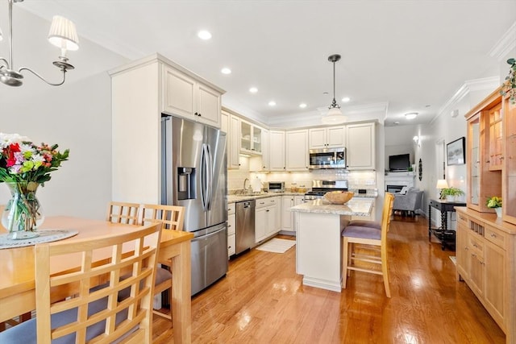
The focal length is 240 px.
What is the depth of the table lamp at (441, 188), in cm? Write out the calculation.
Edge pixels: (440, 179), (444, 199)
True span ≈ 40.6 cm
Apparent span = √((444 − 440)² + (199 − 179)²) = 20 px
Distance from the camera = focal length × true span ÷ apparent span = 240 × 40.6 ÷ 20 = 487.2 cm
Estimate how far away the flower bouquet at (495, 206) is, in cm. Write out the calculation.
Edge pixels: (498, 196), (498, 217)
True span ≈ 19.7 cm
Apparent span = 217 − 196 = 21 px
Distance from the camera = focal length × true span ÷ apparent span = 240 × 19.7 ÷ 21 = 225.1 cm
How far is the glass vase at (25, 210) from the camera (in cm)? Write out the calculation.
Edge pixels: (22, 182), (22, 239)
True span ≈ 30.7 cm
Apparent span = 239 − 182 = 57 px
Distance from the camera = focal length × true span ÷ apparent span = 240 × 30.7 ÷ 57 = 129.3 cm
